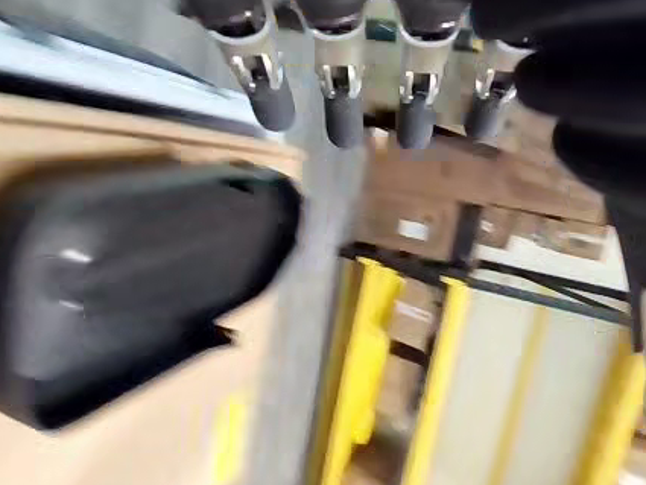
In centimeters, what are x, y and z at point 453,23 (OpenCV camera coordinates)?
(3.0, -5.1, 10.9)

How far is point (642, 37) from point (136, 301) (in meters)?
0.345

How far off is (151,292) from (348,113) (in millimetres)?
253

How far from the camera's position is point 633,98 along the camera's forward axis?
0.058m

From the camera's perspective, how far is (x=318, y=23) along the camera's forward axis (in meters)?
0.103

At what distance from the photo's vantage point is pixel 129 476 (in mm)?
427

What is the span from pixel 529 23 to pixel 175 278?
35.3cm

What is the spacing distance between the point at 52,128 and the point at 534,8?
0.275 m

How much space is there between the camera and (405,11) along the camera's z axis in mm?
98

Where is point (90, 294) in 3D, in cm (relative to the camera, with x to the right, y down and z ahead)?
(-13.9, 3.2, 30.9)

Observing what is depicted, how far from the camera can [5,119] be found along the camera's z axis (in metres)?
0.255

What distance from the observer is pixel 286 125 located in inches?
6.20

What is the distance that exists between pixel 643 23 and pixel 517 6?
0.050 feet

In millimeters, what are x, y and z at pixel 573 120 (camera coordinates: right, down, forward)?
(39, -19, 71)

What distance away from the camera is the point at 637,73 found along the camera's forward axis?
0.187ft

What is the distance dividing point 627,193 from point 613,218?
0.064ft

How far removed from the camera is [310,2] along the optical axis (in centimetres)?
8.9

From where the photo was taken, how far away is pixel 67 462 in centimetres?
36.0
